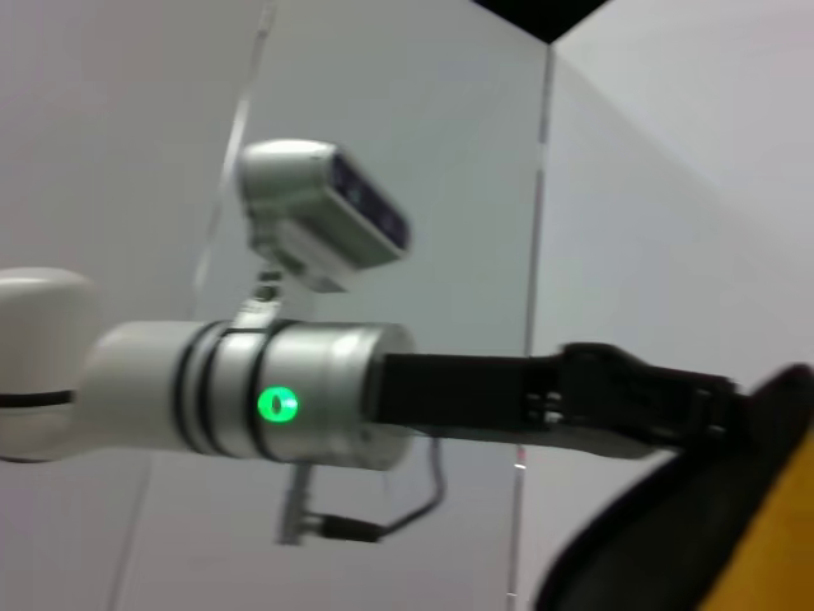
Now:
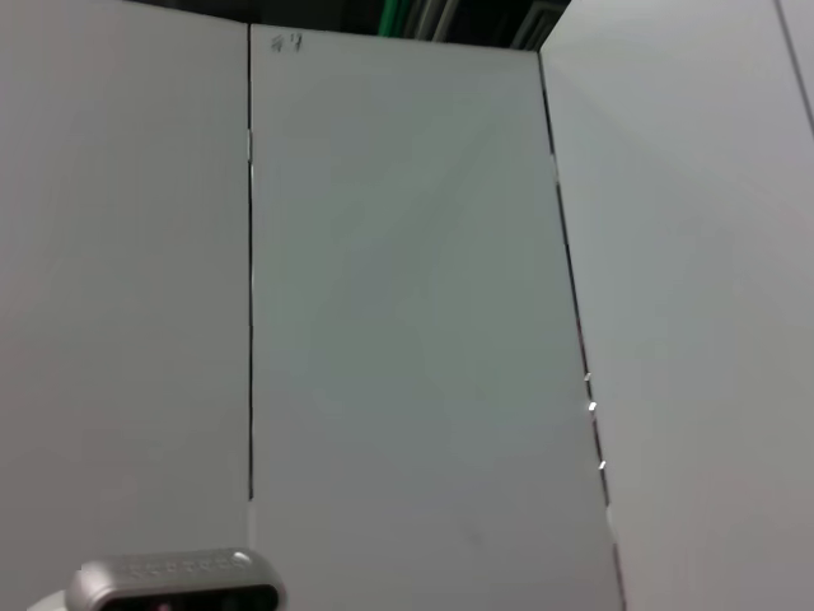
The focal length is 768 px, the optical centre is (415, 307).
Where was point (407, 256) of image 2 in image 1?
[397, 182]
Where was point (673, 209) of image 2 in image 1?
[679, 203]
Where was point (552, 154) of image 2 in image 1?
[541, 143]
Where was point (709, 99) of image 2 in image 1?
[746, 107]
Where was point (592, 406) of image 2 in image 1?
hidden
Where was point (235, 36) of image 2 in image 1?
out of view
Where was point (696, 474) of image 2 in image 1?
hidden
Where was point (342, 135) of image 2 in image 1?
[361, 43]
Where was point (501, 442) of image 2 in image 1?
hidden
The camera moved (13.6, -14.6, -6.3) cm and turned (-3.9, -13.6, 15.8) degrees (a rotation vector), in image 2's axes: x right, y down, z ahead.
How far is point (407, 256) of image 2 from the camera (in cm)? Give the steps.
Same point in image 1: (397, 182)
Lens distortion: small
Without the rotation = (397, 182) rotated by (3.9, 13.6, -15.8) degrees = (538, 110)
Shift in y = 110 − 256 = -146 px
Pixels from centre = 110 − 307 = -197 px
Depth = (focal length × move down − pixels from centre × move ahead) ÷ shift = (768 × (-14.6) − (-197) × (-6.3)) ÷ (-146) = (-11212.8 − 1241.1) ÷ (-146) = -12453.9 ÷ (-146) = 85.3 cm
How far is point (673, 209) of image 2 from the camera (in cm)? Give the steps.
Same point in image 1: (679, 203)
Lens distortion: small
Without the rotation = (679, 203) rotated by (3.9, 13.6, -15.8) degrees = (856, 30)
Shift in x = 856 − 673 = 183 px
Pixels from centre = 856 − 415 = 441 px
Depth = (focal length × move right − pixels from centre × move ahead) ÷ shift = (768 × 13.6 − 441 × (-6.3)) ÷ 183 = (10444.8 − (-2778.3)) ÷ 183 = 13223.1 ÷ 183 = 72.3 cm
